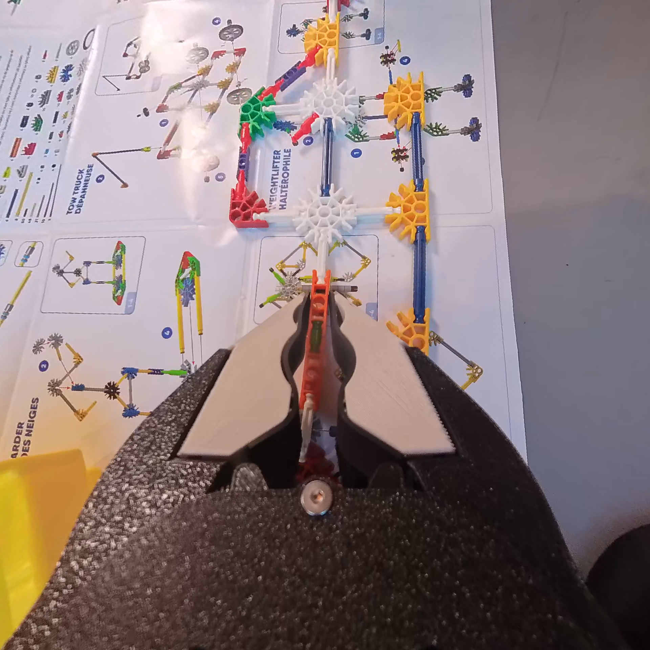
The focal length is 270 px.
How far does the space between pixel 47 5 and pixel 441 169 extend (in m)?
0.361

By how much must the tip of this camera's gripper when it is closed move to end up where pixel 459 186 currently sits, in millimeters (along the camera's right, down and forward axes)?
(78, -66, 5)

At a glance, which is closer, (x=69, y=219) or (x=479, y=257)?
(x=479, y=257)

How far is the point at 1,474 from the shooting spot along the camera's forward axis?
102 mm

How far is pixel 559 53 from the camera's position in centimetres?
16.5

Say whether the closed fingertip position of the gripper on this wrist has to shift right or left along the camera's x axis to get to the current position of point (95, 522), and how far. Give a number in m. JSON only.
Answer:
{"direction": "left", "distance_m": 0.043}

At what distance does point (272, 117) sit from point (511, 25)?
162 millimetres

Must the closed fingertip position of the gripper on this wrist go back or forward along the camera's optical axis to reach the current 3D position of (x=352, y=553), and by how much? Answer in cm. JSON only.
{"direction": "back", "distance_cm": 10.8}

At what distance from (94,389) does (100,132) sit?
184 millimetres

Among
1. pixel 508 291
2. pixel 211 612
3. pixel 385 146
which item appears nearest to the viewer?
pixel 211 612

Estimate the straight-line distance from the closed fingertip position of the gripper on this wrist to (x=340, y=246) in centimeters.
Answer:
3.3

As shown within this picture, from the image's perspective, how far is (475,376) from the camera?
0.448ft

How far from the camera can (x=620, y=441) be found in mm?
123

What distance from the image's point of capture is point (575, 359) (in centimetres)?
13.2

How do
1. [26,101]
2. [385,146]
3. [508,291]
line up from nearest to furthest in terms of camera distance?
[508,291] < [385,146] < [26,101]

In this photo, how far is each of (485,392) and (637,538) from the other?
2.97 inches

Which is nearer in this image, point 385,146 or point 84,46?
point 385,146

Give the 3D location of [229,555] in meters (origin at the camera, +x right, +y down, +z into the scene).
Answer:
(-0.016, 0.038, 0.045)

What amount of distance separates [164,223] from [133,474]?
6.54 inches

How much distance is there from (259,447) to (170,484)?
1.9 centimetres

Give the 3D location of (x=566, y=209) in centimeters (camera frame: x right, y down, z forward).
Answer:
(13.0, -6.2, 14.7)

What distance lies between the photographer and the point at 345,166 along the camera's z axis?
170 millimetres

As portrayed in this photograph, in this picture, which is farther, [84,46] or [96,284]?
[84,46]

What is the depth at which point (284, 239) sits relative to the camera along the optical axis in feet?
0.541

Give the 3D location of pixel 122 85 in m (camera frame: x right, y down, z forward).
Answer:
(-0.153, -0.181, 0.206)

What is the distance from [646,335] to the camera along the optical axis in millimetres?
130

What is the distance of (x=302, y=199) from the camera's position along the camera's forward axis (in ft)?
0.552
